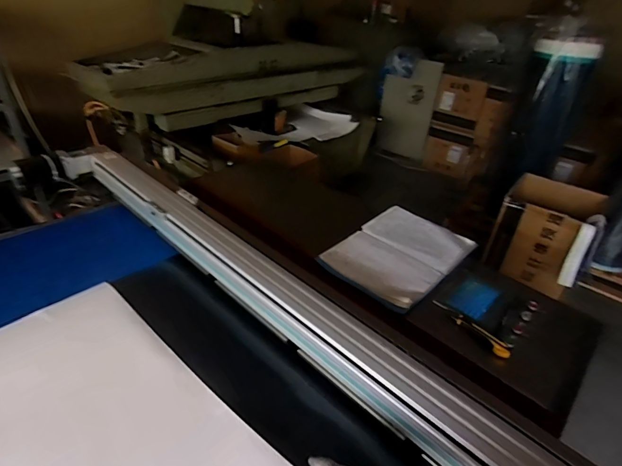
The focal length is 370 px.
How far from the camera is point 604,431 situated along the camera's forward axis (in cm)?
153.3

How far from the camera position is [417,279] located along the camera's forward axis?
105.8 cm

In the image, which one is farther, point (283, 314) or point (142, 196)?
point (142, 196)

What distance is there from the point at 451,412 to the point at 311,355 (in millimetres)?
278

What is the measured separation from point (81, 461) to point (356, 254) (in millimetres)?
778

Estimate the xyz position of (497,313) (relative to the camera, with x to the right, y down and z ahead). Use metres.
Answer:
(0.479, 0.206, 0.956)

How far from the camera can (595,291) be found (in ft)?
6.803

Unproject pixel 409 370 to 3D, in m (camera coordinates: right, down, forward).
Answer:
(0.174, 0.243, 0.658)

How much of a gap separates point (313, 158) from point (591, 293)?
1760 millimetres

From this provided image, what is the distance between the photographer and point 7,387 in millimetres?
722

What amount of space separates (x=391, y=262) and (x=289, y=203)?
0.998 metres

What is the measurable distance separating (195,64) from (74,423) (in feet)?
6.777

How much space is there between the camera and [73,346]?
0.809 meters

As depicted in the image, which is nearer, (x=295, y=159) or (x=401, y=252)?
(x=401, y=252)

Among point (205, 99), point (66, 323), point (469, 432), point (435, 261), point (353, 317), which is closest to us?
point (469, 432)

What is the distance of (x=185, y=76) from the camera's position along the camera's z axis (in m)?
2.207

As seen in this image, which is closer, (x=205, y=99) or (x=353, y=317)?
(x=353, y=317)

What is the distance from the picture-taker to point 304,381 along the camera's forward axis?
823 millimetres

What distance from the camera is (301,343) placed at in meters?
0.770

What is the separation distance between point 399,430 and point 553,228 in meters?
1.564

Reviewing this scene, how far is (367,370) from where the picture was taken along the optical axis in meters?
0.661

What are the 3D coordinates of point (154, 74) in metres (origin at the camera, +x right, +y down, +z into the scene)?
(-0.849, -0.861, 2.045)

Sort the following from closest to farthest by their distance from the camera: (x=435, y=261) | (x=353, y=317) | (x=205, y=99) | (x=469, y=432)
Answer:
(x=469, y=432) < (x=353, y=317) < (x=435, y=261) < (x=205, y=99)
